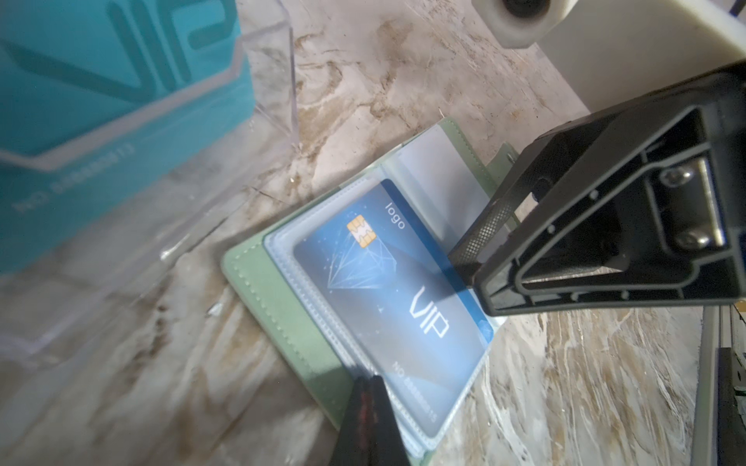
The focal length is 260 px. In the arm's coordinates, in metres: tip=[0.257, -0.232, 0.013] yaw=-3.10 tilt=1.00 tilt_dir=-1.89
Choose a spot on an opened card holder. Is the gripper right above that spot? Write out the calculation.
Opened card holder: at (282, 307)
Spot straight below the gripper: (356, 396)
Offset right in the image ~ -0.033 m
Offset up in the image ~ 0.026 m
Image right, in the arm's axes = (cos(yaw), sin(yaw)) = (cos(-3.10), sin(-3.10)) = (-0.999, -0.042)
Image up, in the arm's axes = (-sin(yaw), cos(yaw)) = (0.042, -0.999)
Move = offset right * image right + offset up * image up = -0.033 * (-0.999, -0.042) + 0.026 * (0.042, -0.999) = (0.034, -0.025) m
Goal = tip + move = (0.257, -0.232) + (0.034, -0.025) = (0.291, -0.257) m
Distance to move = sqrt(0.034**2 + (-0.025)**2) = 0.042 m
Lined up (within 0.02 m)? 0.042 >= 0.02, so no
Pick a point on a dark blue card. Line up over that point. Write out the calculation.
Dark blue card: at (387, 290)
Spot straight below the gripper: (356, 396)
Offset right in the image ~ 0.006 m
Offset up in the image ~ 0.036 m
Image right, in the arm's axes = (cos(yaw), sin(yaw)) = (cos(-3.10), sin(-3.10)) = (-0.999, -0.042)
Image up, in the arm's axes = (-sin(yaw), cos(yaw)) = (0.042, -0.999)
Move = offset right * image right + offset up * image up = 0.006 * (-0.999, -0.042) + 0.036 * (0.042, -0.999) = (-0.004, -0.036) m
Goal = tip + move = (0.257, -0.232) + (-0.004, -0.036) = (0.253, -0.268) m
Distance to move = sqrt((-0.004)**2 + (-0.036)**2) = 0.036 m
Lined up to begin with (within 0.02 m)? 0.036 >= 0.02, so no
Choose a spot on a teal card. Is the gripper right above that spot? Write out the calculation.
Teal card: at (101, 101)
Spot straight below the gripper: (356, 396)
Offset right in the image ~ -0.086 m
Offset up in the image ~ 0.064 m
Image right, in the arm's axes = (cos(yaw), sin(yaw)) = (cos(-3.10), sin(-3.10)) = (-0.999, -0.042)
Image up, in the arm's axes = (-sin(yaw), cos(yaw)) = (0.042, -0.999)
Move = offset right * image right + offset up * image up = -0.086 * (-0.999, -0.042) + 0.064 * (0.042, -0.999) = (0.089, -0.060) m
Goal = tip + move = (0.257, -0.232) + (0.089, -0.060) = (0.346, -0.292) m
Distance to move = sqrt(0.089**2 + (-0.060)**2) = 0.107 m
Lined up (within 0.02 m)? 0.107 >= 0.02, so no
